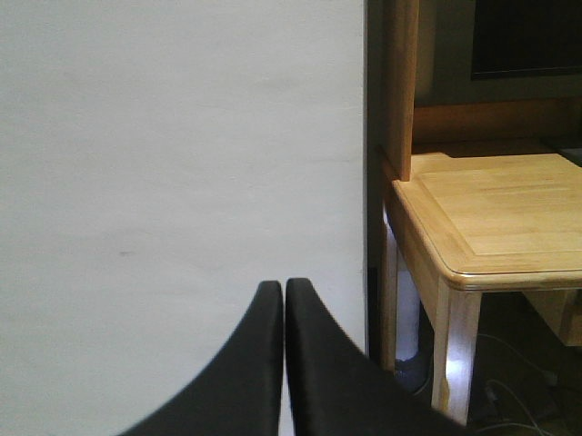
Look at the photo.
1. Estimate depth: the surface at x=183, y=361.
approx. 96.6 centimeters
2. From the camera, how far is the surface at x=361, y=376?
approx. 7.4 centimeters
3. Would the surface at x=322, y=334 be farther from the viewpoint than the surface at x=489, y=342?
nope
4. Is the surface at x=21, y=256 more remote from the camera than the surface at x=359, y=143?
yep
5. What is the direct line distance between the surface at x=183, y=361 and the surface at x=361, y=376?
approx. 97.3 centimeters
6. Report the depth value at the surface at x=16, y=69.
approx. 73.6 centimeters
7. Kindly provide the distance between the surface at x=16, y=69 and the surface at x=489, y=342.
approx. 137.8 centimeters
